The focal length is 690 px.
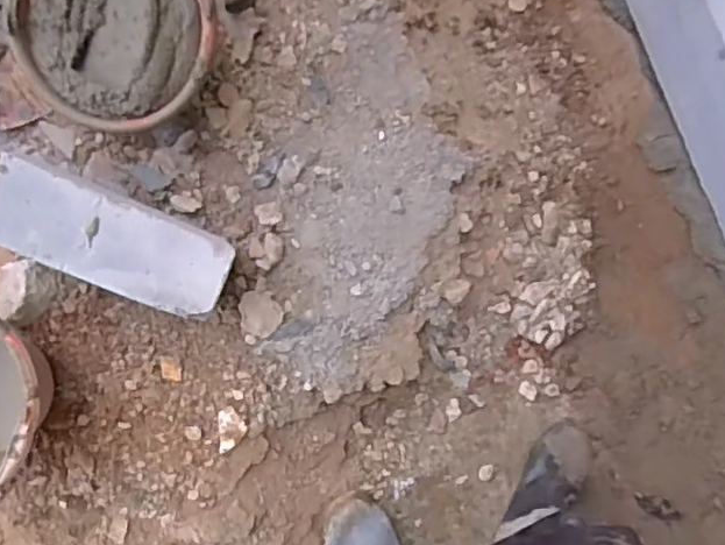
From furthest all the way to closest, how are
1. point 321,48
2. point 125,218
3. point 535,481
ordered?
point 535,481 > point 321,48 > point 125,218

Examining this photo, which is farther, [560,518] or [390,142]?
[390,142]

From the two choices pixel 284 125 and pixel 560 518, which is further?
pixel 284 125

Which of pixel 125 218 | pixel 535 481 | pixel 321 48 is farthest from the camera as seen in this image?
pixel 535 481

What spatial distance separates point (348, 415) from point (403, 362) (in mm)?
132

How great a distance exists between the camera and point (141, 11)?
0.747 m

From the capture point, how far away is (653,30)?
1.077 metres

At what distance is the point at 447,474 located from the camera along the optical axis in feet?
3.723

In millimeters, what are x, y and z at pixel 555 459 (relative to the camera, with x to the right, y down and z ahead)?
(295, 291, 1083)

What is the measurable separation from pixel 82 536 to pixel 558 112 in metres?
0.969

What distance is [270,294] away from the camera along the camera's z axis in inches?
38.06

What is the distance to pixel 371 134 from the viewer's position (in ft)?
3.127

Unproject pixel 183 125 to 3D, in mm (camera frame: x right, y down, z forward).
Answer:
(-244, -197, 916)

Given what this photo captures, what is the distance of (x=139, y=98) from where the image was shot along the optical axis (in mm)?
764

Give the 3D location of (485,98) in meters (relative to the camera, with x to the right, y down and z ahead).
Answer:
(0.183, -0.263, 1.087)

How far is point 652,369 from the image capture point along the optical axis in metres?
1.134

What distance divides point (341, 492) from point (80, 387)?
44.0cm

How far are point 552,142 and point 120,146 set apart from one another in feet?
2.181

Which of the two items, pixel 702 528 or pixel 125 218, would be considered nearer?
pixel 125 218

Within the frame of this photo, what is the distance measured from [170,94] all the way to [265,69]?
18.9 centimetres

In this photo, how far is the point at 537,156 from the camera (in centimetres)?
112.2

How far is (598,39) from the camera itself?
115.5 centimetres

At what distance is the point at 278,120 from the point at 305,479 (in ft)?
1.770
